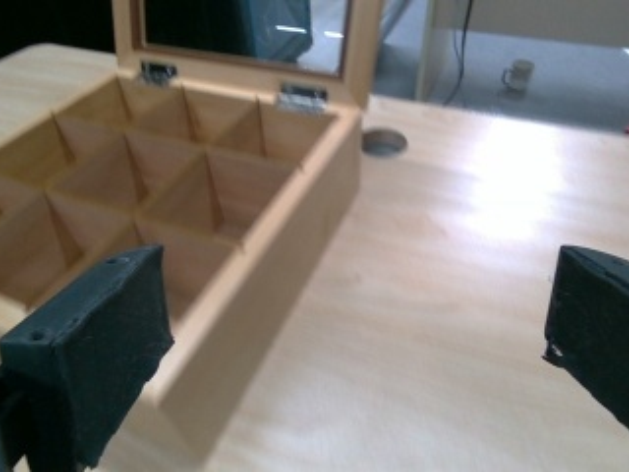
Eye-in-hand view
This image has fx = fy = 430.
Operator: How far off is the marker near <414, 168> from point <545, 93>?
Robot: not in this picture
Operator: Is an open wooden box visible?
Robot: yes
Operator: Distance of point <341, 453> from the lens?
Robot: 0.212m
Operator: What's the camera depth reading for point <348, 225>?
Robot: 0.325m
